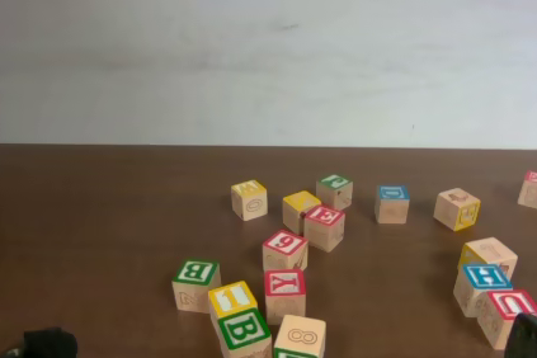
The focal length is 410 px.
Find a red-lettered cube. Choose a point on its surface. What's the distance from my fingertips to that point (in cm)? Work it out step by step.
Where the fingertips would meet: at (274, 347), depth ≈ 9.5 cm
Red-lettered cube: at (285, 285), depth ≈ 31.5 cm
Forward = object depth - fingertip depth = 31.5 - 9.5 = 22.0 cm
Right of the fingertips ≈ 0.6 cm
Down from the fingertips ≈ 3.0 cm
Straight-line distance = √(forward² + right² + down²) = √(22.0² + 0.6² + 3.0²) = 22.2 cm
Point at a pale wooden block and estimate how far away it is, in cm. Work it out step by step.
Position in the image: (301, 334)
Edge pixels: (276, 345), (324, 354)
Size in the image = √((324 - 276)² + (354 - 345)²) = 49 px
Real size ≈ 3.2 cm
Depth = focal length · real size / size in the image = 410 · 3.2 / 49 = 26.8 cm
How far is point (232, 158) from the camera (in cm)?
59.4
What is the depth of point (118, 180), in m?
0.541
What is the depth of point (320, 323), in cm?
28.2
